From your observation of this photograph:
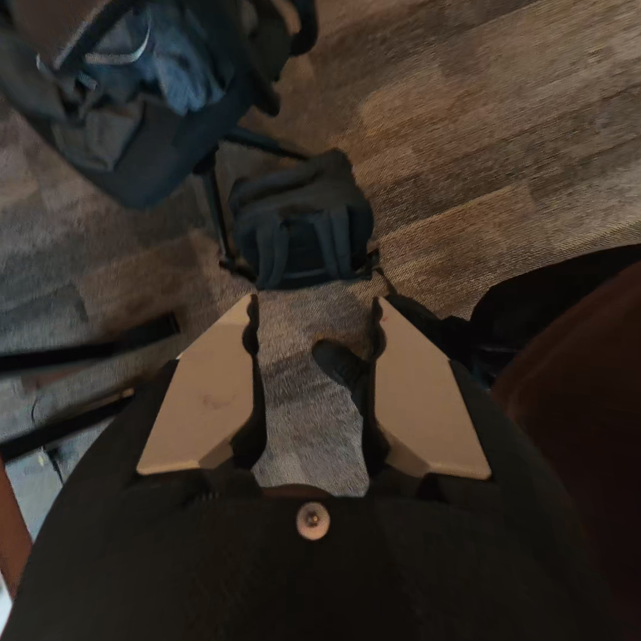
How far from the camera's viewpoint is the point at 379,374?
0.09m

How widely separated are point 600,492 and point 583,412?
0.143ft

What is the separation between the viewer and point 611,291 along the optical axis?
19.6 centimetres

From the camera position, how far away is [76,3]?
0.24 metres

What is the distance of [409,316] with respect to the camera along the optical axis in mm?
878

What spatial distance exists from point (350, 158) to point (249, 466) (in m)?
1.03

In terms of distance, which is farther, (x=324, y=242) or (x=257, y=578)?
(x=324, y=242)

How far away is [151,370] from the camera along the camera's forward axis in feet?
3.10

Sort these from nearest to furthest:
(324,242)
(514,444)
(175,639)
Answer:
(175,639)
(514,444)
(324,242)

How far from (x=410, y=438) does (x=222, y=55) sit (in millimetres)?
573

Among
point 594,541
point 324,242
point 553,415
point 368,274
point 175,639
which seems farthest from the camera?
point 368,274

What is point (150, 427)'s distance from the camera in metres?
0.07

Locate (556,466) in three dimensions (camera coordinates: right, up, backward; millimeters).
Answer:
(139, -86, -168)

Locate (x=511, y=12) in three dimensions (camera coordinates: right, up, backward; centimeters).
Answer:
(60.2, 97.2, -91.2)

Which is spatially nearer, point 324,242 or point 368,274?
point 324,242

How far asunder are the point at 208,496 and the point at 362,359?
0.85 m

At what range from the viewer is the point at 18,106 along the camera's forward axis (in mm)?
439

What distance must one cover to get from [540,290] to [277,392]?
776 mm

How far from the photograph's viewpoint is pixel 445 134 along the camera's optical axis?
36.24 inches

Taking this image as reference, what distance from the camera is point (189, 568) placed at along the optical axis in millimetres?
43

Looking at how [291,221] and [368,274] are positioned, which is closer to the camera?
[291,221]

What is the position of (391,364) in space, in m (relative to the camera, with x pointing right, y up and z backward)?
(0.022, -0.014, -0.090)

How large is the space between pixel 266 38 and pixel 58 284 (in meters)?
1.00
